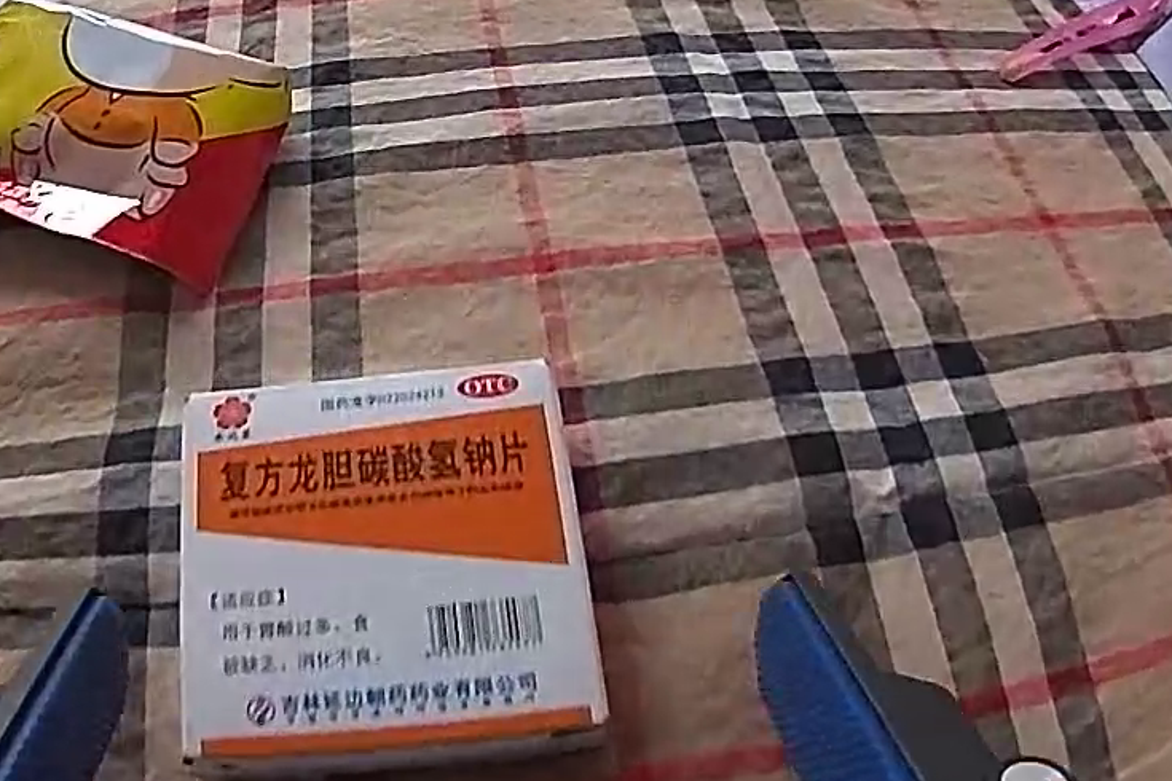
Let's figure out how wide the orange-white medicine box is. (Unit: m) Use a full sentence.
The orange-white medicine box measures 0.049 meters across.
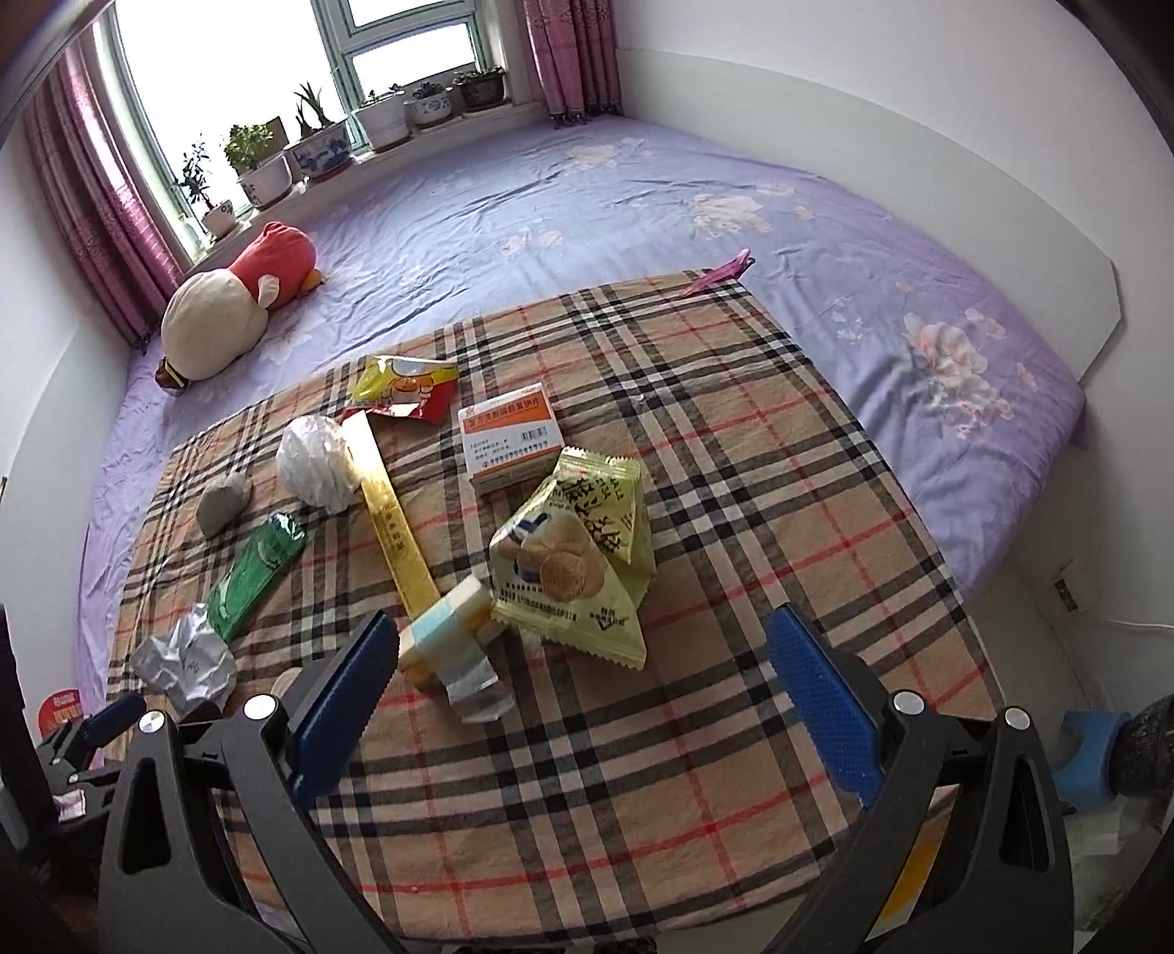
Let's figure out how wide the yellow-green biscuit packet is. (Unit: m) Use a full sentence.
The yellow-green biscuit packet measures 0.063 meters across.
